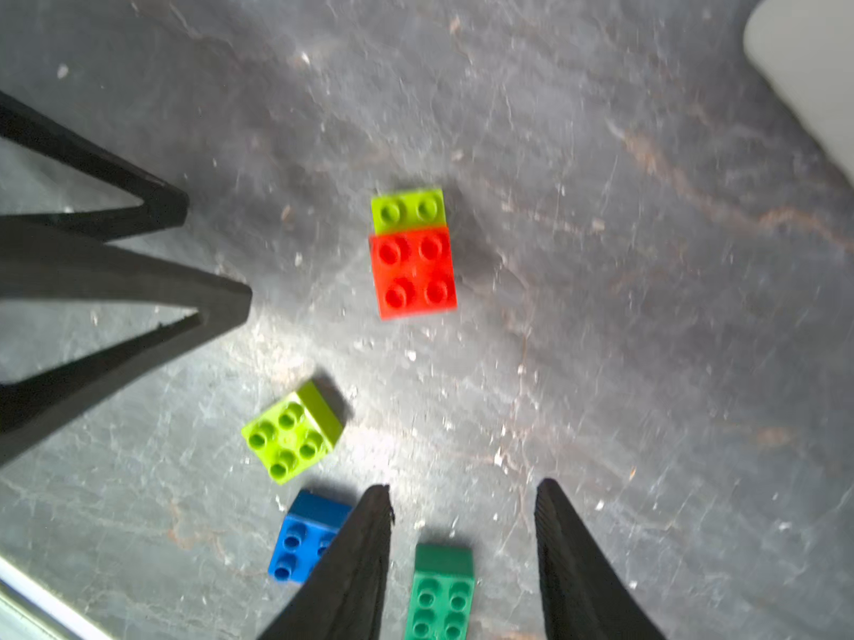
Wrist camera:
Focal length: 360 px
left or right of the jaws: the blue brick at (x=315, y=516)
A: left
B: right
A
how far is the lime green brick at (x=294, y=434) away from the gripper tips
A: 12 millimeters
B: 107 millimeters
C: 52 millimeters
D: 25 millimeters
B
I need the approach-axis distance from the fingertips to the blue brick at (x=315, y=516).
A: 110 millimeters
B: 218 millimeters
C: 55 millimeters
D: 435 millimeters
C
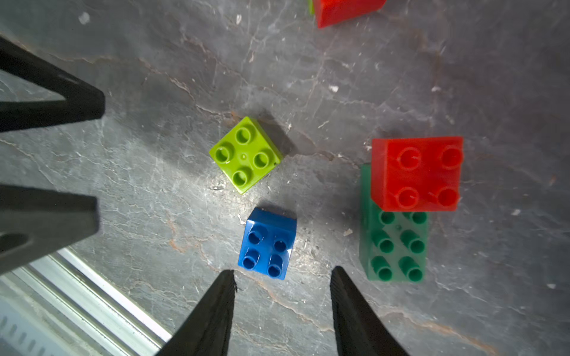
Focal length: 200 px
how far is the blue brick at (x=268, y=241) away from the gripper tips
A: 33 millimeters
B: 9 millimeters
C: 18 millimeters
A
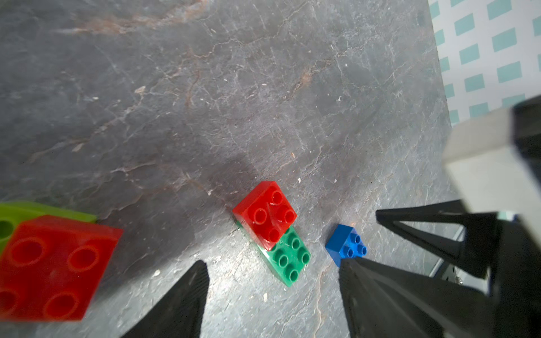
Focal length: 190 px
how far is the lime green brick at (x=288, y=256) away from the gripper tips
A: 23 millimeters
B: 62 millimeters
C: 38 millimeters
B
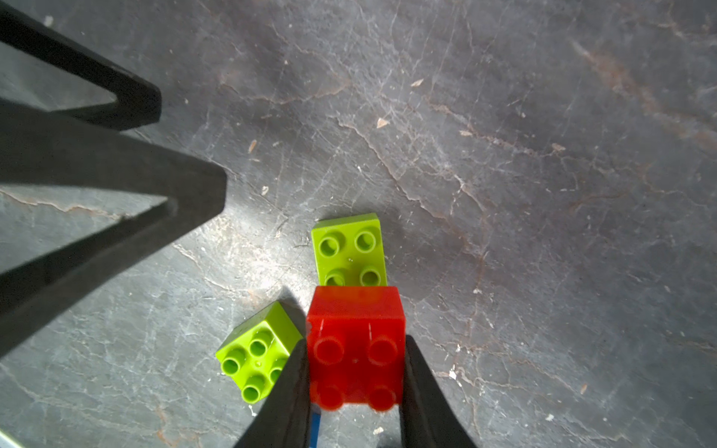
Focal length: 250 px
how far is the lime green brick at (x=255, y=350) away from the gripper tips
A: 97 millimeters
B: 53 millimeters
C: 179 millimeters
B
